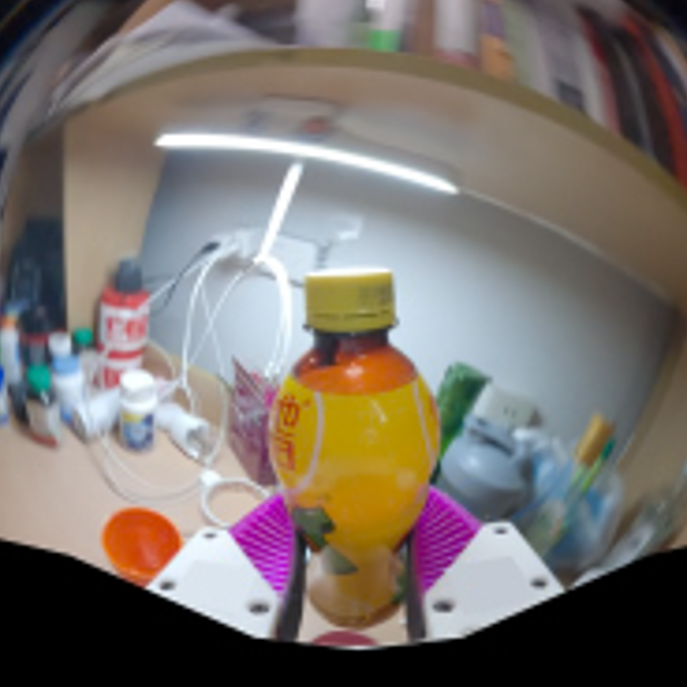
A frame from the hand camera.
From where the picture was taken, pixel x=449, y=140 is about 0.220 m away.
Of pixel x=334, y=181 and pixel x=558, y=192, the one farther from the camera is pixel x=334, y=181.
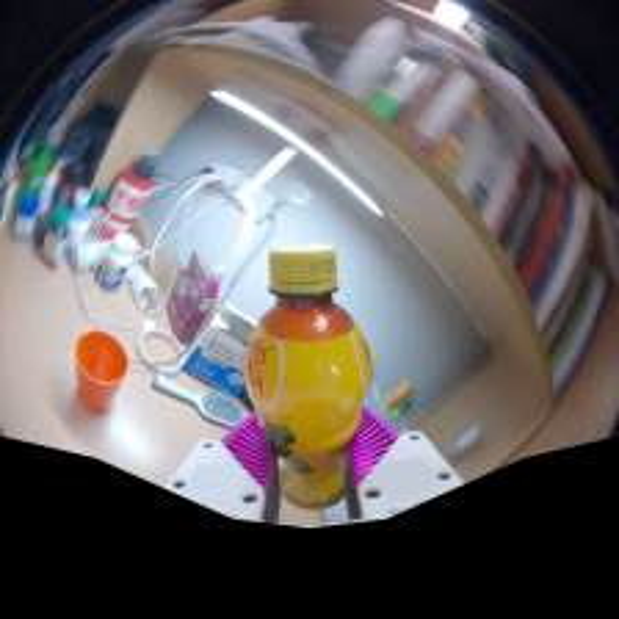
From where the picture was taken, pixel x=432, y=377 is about 0.633 m away.
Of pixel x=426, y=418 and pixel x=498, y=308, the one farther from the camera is pixel x=426, y=418.
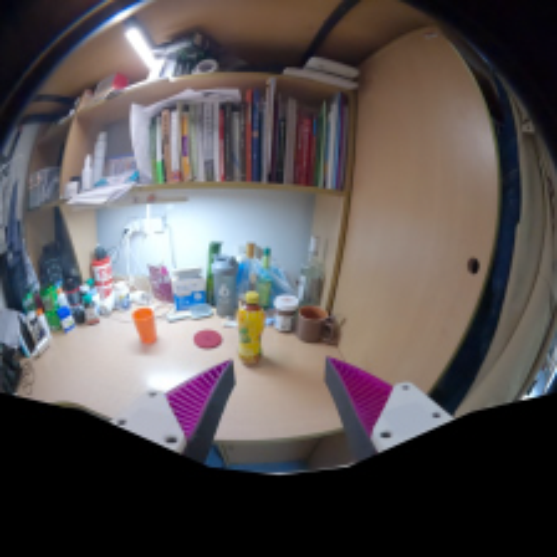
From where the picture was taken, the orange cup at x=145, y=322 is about 0.548 m away.
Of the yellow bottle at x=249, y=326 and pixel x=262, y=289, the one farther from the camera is pixel x=262, y=289.
